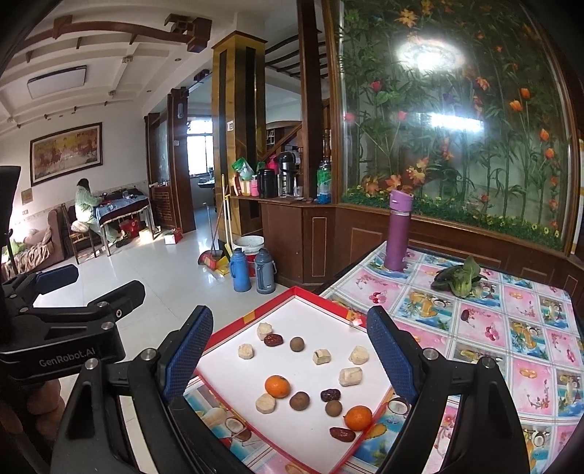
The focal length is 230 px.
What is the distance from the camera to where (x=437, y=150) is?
3.473 ft

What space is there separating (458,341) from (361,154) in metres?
1.387

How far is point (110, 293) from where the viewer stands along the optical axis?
0.106m

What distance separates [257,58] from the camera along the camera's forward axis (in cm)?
174.3

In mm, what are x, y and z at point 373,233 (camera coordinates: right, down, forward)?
(566, -90, 1431)

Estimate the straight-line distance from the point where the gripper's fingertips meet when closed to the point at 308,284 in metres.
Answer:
1.681

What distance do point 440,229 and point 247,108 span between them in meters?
1.985

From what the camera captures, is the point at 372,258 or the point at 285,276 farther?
the point at 285,276

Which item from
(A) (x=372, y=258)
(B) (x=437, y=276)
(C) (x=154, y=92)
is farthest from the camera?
(C) (x=154, y=92)

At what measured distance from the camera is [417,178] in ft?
3.866

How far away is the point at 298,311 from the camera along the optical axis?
0.419 metres

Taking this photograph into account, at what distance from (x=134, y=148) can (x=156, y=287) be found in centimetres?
363.7

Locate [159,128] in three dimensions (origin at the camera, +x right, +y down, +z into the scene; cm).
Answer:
(-260.7, -237.6, 351.3)

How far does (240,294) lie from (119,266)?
183.7 cm

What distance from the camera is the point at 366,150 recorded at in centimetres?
137.4

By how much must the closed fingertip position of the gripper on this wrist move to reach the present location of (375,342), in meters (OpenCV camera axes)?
(0.043, 0.012, -0.028)

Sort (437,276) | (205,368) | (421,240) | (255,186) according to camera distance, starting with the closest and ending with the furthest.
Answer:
(205,368)
(437,276)
(421,240)
(255,186)

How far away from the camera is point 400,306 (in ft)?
1.426

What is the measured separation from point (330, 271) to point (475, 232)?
112.3 cm

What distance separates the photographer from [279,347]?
0.334m

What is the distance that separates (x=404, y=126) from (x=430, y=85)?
363 mm

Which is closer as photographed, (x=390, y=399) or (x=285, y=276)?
(x=390, y=399)

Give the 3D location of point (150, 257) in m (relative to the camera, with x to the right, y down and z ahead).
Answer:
(-1.808, 0.149, 2.540)

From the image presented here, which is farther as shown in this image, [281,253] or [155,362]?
[281,253]

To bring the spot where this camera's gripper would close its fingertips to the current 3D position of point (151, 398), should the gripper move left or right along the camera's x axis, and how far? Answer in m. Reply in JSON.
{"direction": "left", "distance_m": 0.046}

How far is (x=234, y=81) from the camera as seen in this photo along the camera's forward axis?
1673 millimetres

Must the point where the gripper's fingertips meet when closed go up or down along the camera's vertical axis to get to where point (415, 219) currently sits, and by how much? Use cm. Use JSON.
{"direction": "up", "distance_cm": 20.2}
